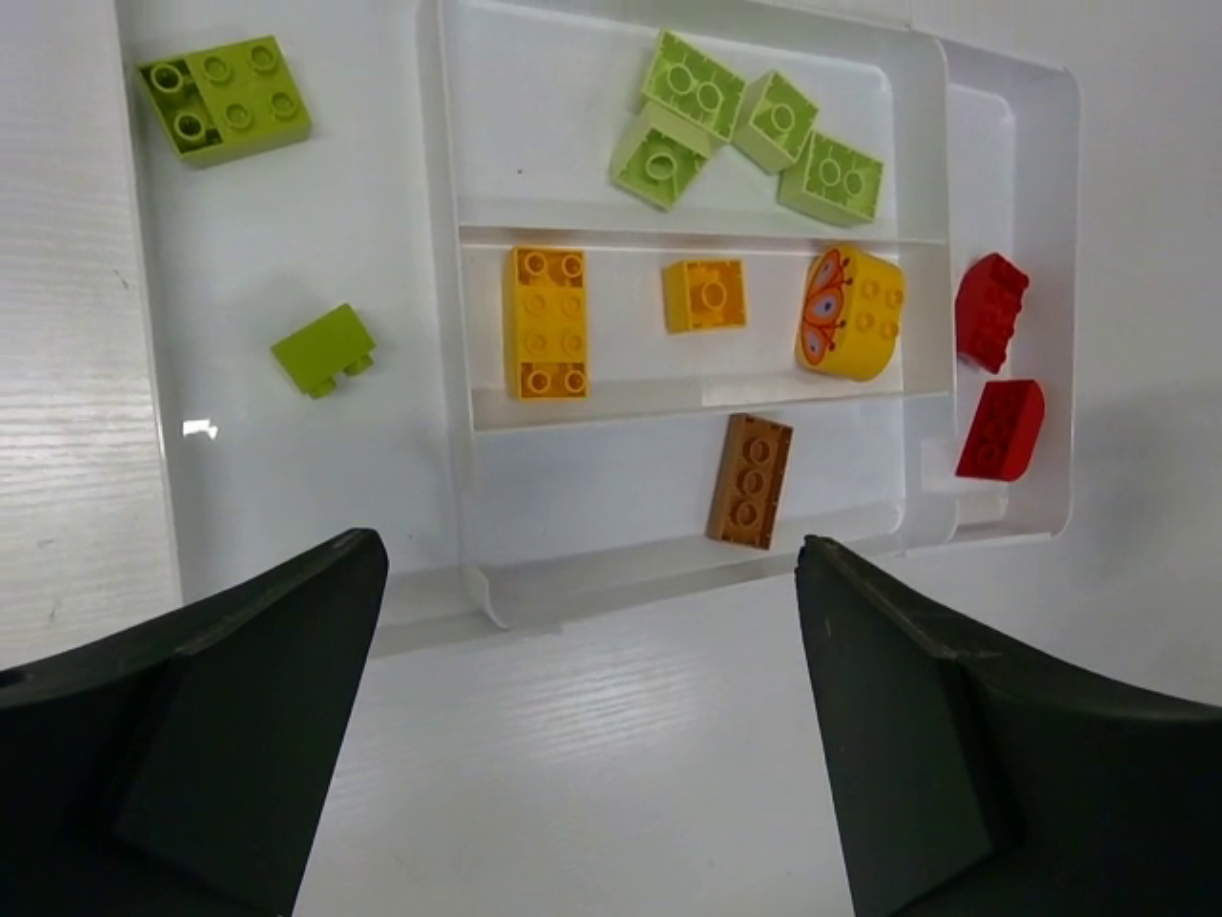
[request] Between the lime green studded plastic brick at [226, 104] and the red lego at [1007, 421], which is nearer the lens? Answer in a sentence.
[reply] Of the red lego at [1007, 421] and the lime green studded plastic brick at [226, 104], nearest the camera position is the lime green studded plastic brick.
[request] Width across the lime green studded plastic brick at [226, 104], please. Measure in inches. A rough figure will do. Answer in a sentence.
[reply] The breadth of the lime green studded plastic brick at [226, 104] is about 2 inches.
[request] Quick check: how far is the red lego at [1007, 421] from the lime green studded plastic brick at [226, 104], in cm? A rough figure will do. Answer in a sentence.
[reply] The red lego at [1007, 421] and the lime green studded plastic brick at [226, 104] sit about 42 centimeters from each other.
